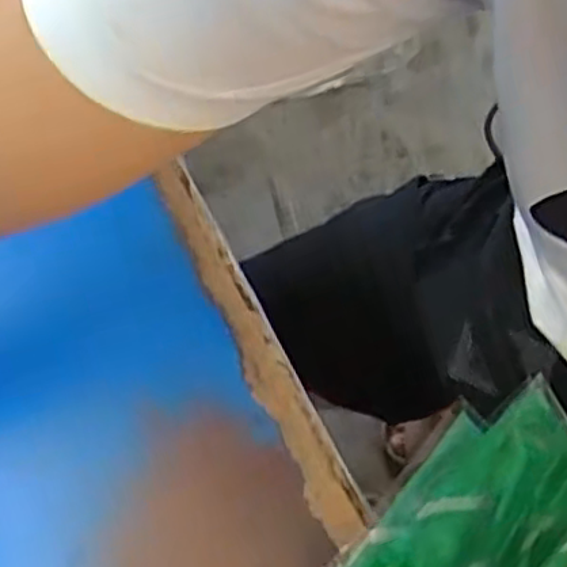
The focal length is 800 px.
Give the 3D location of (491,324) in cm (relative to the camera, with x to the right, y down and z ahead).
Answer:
(15.1, 3.1, 57.4)

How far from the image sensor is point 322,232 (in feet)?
2.389

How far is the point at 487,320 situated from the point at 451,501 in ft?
0.764

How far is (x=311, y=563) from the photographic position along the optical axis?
0.410 metres

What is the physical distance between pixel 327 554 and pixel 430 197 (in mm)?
360

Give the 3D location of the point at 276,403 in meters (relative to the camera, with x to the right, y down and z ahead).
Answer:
(-0.004, 0.066, 0.433)

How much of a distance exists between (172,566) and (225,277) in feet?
0.527

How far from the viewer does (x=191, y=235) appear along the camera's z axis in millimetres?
453

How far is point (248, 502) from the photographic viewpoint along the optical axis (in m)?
0.422

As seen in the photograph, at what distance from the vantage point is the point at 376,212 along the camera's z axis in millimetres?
708

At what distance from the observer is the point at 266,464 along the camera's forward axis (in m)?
0.426

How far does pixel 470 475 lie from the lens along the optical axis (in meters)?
0.376

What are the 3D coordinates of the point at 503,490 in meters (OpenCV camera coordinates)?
(0.102, 0.096, 0.363)

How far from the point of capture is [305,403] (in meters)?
0.452

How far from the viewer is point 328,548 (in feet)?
1.339

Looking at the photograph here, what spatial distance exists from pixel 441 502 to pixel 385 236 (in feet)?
1.086

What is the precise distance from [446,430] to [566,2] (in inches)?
8.72
